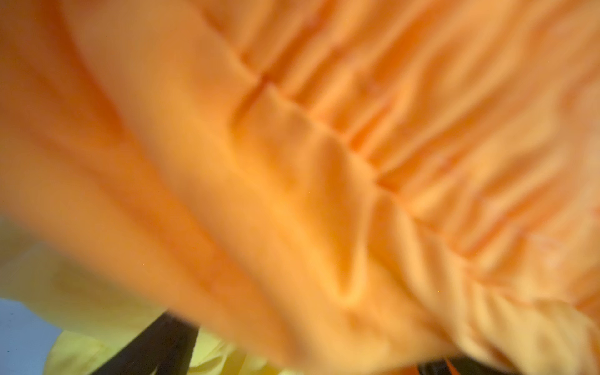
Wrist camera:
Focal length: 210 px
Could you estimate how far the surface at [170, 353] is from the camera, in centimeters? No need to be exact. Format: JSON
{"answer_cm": 7}
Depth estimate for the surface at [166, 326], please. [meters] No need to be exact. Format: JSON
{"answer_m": 0.08}
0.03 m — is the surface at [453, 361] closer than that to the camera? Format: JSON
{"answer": false}
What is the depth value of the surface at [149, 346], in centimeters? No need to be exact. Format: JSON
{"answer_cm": 7}
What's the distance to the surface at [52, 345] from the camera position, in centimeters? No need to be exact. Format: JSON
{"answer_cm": 12}
